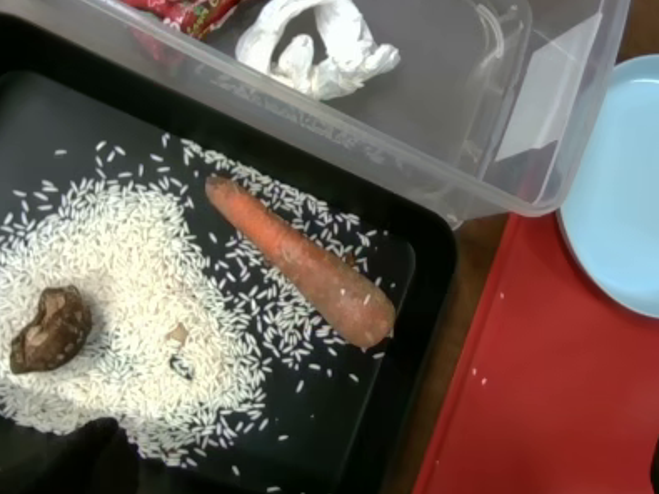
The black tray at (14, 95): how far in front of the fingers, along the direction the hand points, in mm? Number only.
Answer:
216
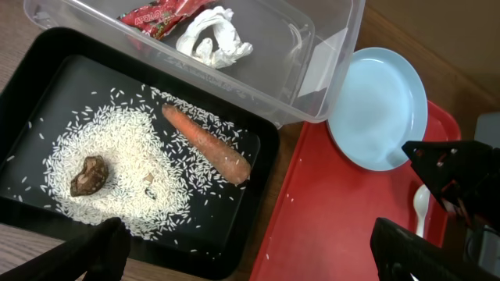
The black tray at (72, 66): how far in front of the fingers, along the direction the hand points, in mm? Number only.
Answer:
216
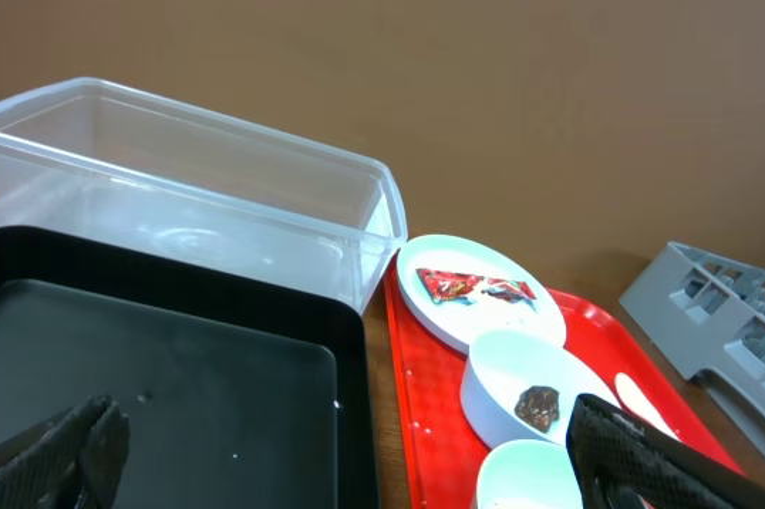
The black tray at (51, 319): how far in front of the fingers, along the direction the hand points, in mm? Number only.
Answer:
189
